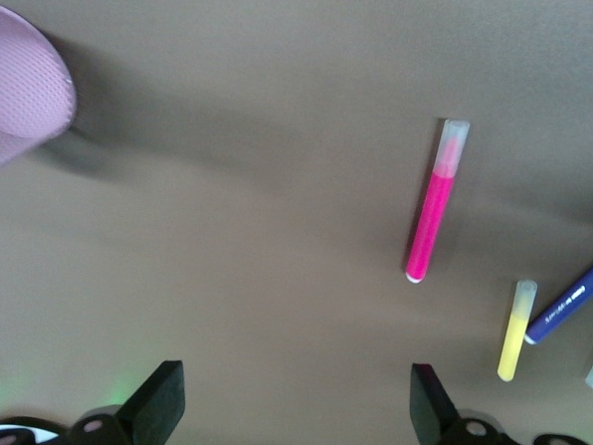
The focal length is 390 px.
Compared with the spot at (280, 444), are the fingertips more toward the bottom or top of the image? Top
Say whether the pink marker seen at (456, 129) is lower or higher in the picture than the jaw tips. Higher
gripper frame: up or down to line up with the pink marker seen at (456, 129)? Up
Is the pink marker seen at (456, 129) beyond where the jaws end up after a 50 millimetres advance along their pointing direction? Yes
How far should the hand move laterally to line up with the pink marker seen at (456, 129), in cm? Right: 9.5 centimetres
